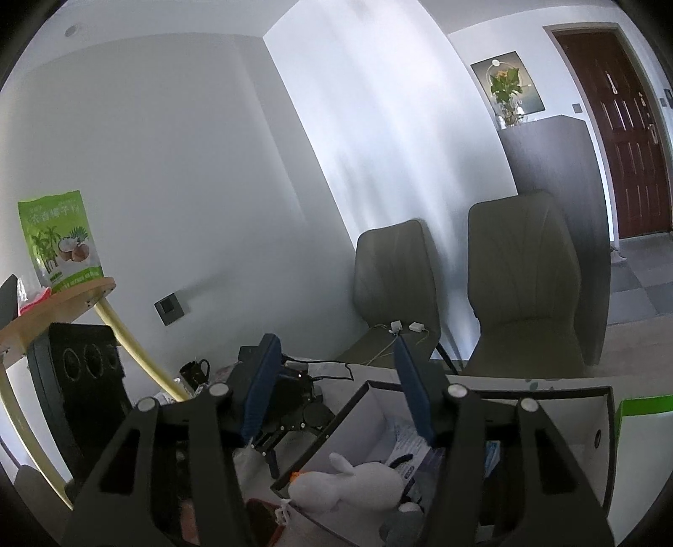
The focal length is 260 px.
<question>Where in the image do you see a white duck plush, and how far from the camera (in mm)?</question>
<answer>(358,484), 212 mm</answer>
